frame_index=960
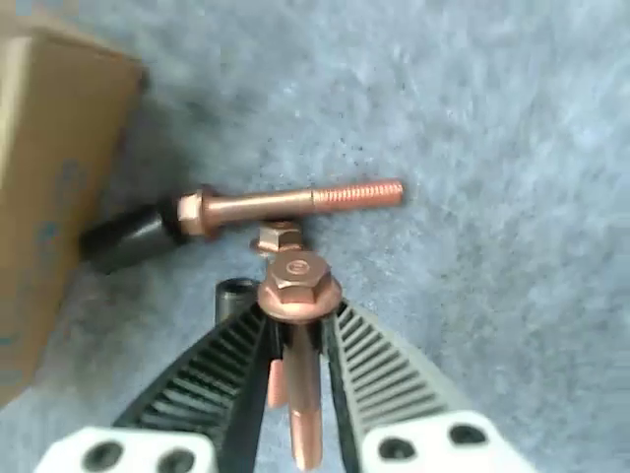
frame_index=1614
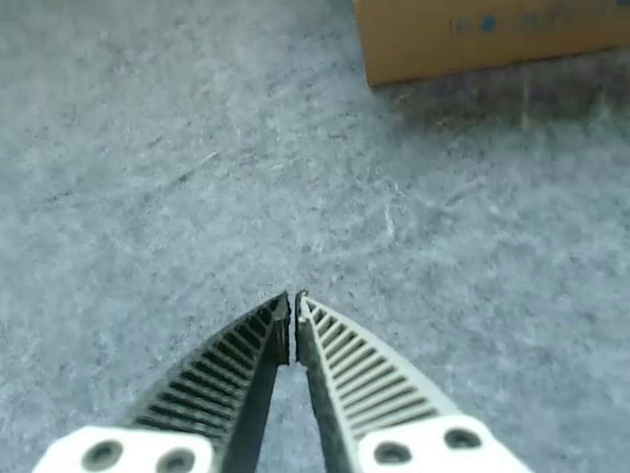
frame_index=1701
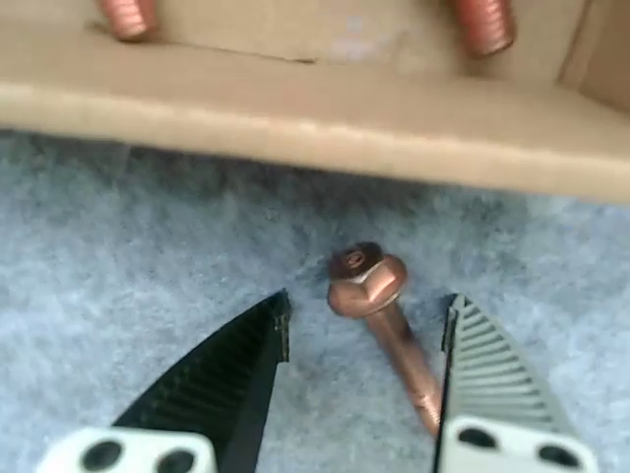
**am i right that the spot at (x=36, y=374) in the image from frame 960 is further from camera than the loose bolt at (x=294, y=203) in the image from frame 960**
Yep

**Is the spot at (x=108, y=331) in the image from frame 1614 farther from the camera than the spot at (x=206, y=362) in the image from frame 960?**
Yep

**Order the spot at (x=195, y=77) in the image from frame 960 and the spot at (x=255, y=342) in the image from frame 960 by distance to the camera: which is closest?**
spot at (x=255, y=342) in the image from frame 960

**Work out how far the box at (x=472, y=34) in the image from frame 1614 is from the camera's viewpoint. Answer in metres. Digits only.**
0.164

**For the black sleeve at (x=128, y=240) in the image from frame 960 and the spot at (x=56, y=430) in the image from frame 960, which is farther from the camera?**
spot at (x=56, y=430) in the image from frame 960

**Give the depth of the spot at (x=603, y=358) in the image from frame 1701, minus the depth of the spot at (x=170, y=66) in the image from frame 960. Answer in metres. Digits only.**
-0.030

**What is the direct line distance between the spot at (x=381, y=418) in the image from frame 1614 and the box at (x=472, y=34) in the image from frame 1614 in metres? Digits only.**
0.143

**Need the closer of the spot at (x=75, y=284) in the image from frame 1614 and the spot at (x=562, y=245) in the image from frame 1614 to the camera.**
spot at (x=562, y=245) in the image from frame 1614

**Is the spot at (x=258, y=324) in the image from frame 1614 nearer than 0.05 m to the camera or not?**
Nope

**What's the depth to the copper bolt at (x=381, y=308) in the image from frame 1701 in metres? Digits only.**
0.110

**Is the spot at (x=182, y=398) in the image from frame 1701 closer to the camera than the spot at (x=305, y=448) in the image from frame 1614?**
Yep

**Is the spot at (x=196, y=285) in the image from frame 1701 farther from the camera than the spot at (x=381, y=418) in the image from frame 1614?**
Yep

